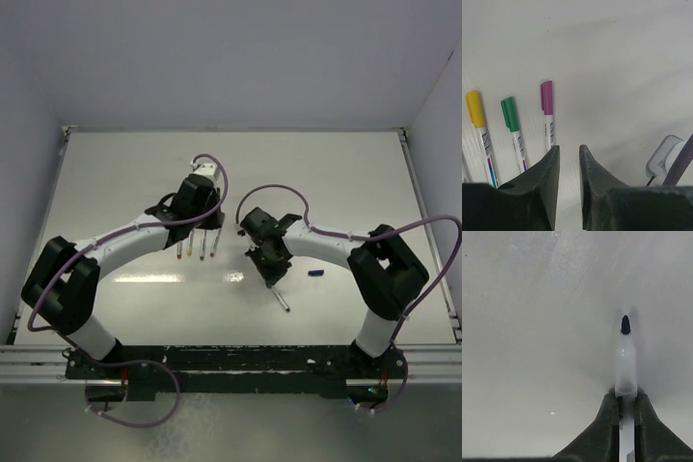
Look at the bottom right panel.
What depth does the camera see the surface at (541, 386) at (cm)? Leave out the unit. 14.9
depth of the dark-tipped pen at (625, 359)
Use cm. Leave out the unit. 12.7
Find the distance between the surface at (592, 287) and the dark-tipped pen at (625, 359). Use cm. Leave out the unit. 3.3
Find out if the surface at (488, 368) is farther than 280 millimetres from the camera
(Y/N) N
